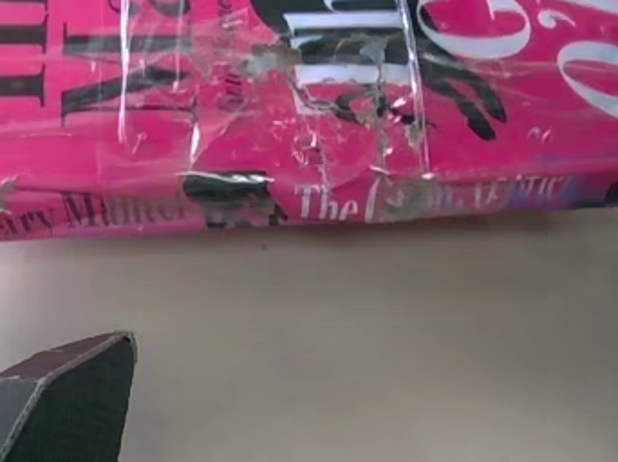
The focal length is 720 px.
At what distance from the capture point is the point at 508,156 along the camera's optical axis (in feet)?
0.53

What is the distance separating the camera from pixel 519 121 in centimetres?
16.7

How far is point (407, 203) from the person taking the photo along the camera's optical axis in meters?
0.16

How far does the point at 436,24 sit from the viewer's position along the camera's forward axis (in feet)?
0.59

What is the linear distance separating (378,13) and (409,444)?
104mm

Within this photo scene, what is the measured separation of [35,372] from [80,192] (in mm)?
77

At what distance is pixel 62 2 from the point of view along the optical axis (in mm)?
168

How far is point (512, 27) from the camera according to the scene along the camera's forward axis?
0.18m

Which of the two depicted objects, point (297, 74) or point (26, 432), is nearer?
point (26, 432)

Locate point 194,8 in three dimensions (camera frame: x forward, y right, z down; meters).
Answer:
(0.171, -0.026, -0.051)

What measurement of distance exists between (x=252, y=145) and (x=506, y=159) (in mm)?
57

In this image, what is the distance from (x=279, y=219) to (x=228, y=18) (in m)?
0.05

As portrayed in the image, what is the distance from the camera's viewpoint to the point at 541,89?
17.3cm

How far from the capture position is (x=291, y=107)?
161 millimetres

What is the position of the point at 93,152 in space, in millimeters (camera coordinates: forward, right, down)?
(150, -44, -16)

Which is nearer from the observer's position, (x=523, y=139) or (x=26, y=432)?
(x=26, y=432)

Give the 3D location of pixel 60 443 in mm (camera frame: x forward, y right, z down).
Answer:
(73, -26, 22)

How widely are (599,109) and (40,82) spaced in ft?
0.42

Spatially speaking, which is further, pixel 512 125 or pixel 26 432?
pixel 512 125

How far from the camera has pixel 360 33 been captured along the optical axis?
17.4 cm

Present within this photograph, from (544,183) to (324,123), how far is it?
53mm
